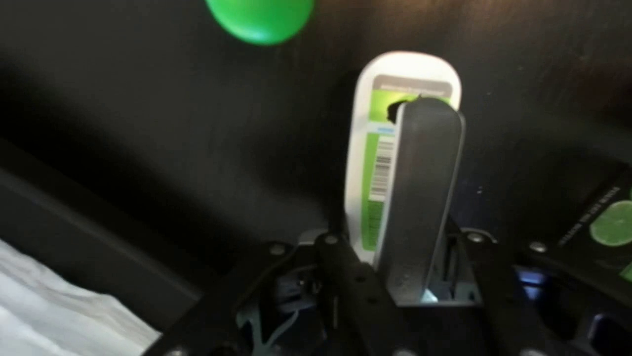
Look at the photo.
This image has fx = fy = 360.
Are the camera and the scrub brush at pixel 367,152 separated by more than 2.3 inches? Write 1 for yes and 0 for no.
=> 1
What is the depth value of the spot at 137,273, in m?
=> about 0.142 meters
